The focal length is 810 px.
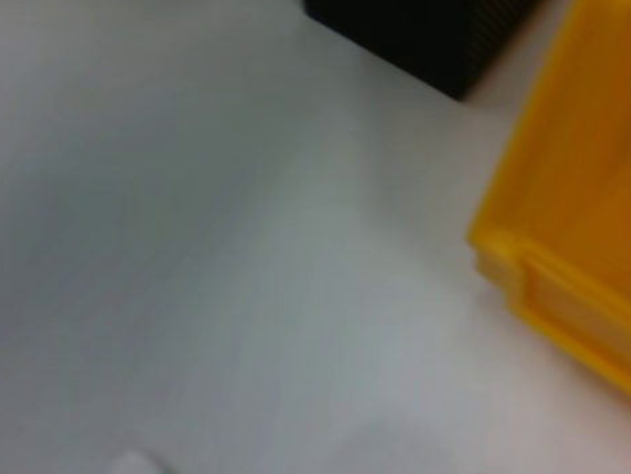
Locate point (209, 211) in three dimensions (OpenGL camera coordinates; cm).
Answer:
(-3.7, 0.9, -28.8)

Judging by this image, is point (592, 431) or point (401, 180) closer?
point (592, 431)

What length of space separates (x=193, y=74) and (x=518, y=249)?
0.511ft

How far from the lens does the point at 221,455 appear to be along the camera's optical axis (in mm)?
256

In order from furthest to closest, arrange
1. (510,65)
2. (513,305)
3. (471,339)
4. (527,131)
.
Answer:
(510,65)
(471,339)
(513,305)
(527,131)

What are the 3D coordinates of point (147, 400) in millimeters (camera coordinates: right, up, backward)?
(-54, -53, -265)

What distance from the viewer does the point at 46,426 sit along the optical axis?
26.5 cm

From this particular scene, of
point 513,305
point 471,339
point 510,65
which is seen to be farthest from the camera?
point 510,65

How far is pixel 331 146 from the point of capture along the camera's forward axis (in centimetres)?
29.2

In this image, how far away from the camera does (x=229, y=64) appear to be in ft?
1.016

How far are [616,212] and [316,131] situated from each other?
4.15 inches

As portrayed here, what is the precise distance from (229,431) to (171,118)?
118 millimetres

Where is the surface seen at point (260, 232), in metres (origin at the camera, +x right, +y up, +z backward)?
(-0.019, 0.001, -0.283)

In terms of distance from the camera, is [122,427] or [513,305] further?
[122,427]

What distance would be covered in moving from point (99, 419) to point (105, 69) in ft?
0.440

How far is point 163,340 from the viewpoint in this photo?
0.892ft

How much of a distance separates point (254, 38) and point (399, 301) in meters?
0.119

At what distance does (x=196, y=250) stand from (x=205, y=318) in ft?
0.081

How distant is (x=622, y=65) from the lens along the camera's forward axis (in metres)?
0.189

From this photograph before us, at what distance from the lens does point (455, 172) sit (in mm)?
284

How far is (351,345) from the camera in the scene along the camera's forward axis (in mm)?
265

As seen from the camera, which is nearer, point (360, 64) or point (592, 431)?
point (592, 431)

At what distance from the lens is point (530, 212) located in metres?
0.207
